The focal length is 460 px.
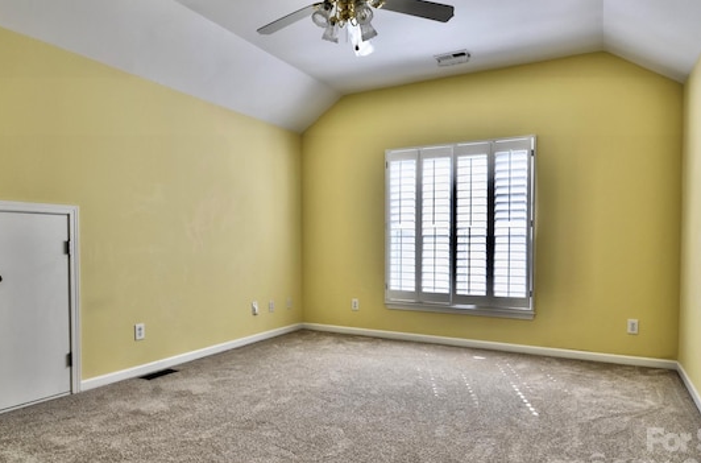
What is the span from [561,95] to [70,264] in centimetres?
456

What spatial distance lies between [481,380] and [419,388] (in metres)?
0.57

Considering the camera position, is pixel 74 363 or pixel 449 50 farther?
pixel 449 50

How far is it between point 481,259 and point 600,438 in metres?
2.25

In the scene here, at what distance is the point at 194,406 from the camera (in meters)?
3.24

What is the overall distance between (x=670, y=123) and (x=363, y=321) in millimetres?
3706

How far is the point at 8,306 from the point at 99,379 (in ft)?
2.95

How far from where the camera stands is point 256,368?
416 centimetres

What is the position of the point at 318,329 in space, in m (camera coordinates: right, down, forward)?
(-0.41, 1.23, 5.85)

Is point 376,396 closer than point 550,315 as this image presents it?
Yes

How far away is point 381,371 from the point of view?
4080mm

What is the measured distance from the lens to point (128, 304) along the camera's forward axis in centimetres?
394

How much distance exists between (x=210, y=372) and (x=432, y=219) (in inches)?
107

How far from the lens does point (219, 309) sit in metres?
4.81

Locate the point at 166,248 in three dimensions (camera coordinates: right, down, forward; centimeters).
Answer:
(-169, 16, 428)

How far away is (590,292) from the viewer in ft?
14.2

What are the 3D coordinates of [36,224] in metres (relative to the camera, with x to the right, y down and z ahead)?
(-2.23, -0.05, 3.32)

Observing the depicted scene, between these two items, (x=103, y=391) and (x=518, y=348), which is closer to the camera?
(x=103, y=391)

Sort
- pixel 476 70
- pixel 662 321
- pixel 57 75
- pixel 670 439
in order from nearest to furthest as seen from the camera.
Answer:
pixel 670 439 < pixel 57 75 < pixel 662 321 < pixel 476 70

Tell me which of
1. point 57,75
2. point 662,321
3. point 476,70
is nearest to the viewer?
point 57,75

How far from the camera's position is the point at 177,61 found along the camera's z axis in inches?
158

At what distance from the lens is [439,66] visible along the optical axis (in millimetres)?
4698

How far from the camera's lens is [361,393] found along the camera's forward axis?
11.5ft
